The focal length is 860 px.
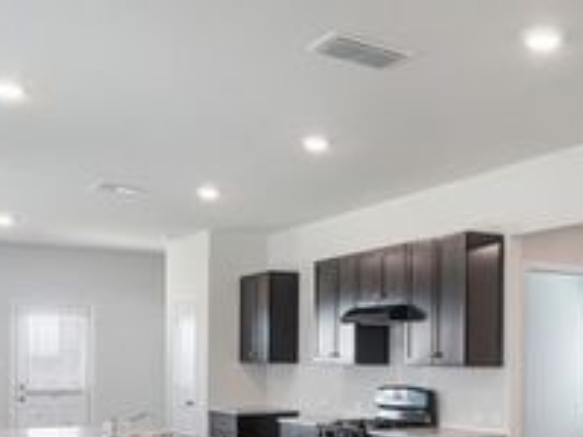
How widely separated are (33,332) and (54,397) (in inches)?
31.4

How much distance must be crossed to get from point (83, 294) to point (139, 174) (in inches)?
198

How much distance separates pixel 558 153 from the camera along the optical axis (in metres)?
5.39

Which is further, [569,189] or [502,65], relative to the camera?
[569,189]

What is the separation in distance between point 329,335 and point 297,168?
2097mm

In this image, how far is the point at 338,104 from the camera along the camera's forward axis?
458cm

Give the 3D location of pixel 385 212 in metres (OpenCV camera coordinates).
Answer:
(0.81, -0.04, 7.40)

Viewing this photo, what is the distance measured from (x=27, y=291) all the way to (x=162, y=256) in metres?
1.63

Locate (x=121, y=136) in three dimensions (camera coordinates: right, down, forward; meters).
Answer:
(-0.93, -0.44, 5.46)

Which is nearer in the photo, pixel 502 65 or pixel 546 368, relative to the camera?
pixel 502 65

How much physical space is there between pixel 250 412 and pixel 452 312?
3495mm

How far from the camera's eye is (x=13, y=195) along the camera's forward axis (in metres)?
7.59

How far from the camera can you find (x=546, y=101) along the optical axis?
432 cm

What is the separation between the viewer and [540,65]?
3817 mm

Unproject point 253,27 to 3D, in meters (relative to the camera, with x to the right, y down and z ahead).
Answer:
(-0.12, -0.72, 3.59)

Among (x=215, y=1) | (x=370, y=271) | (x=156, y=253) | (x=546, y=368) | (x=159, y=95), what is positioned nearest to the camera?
(x=215, y=1)

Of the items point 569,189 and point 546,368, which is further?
point 546,368

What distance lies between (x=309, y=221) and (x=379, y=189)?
188cm

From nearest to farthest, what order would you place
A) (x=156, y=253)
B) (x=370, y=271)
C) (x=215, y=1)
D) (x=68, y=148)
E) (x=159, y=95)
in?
(x=215, y=1) < (x=159, y=95) < (x=68, y=148) < (x=370, y=271) < (x=156, y=253)

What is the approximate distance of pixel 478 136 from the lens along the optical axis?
5.08 meters

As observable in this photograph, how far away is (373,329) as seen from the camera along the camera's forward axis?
23.7 ft

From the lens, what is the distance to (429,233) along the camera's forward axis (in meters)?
6.74

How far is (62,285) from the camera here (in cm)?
1116
